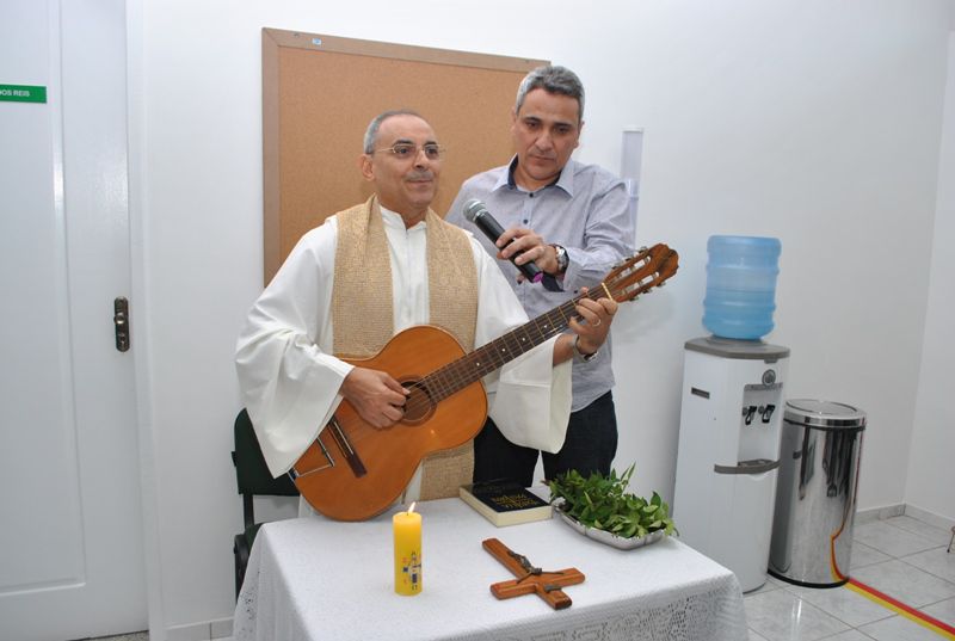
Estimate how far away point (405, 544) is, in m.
1.330
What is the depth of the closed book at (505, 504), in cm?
176.2
